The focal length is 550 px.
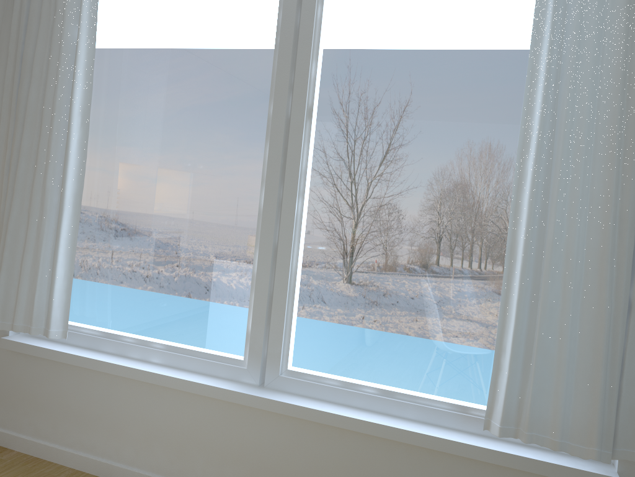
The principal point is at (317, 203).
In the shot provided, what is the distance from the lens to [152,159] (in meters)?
2.62

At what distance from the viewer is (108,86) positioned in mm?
2717

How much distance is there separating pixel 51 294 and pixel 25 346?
0.34 meters

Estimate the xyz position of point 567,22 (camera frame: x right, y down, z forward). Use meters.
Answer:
(0.88, -0.64, 1.94)

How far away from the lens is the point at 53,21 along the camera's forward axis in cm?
262

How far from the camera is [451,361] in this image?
7.06 ft

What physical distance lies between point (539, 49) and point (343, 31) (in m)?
0.80

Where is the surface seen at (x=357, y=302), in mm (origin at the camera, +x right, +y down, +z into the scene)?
(166, 408, 2280)

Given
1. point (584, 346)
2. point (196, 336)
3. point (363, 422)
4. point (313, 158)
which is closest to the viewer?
point (584, 346)

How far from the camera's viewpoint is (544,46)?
1.94 meters

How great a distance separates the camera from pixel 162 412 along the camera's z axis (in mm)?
2452

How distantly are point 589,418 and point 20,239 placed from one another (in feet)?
8.18

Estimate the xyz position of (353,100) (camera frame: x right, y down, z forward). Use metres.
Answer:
(0.15, -0.44, 2.31)

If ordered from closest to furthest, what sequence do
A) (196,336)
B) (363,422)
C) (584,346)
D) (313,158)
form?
(584,346), (363,422), (313,158), (196,336)

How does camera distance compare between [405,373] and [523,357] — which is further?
[405,373]

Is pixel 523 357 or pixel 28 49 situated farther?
pixel 28 49

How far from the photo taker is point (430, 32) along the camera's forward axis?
2217mm

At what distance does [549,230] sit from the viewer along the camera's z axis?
1.88 metres

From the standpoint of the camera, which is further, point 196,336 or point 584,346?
point 196,336

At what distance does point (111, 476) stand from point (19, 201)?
1.35m

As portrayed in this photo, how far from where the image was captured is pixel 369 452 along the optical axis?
2.15m

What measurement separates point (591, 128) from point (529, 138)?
0.66ft

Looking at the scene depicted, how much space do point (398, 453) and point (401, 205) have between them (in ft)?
3.15
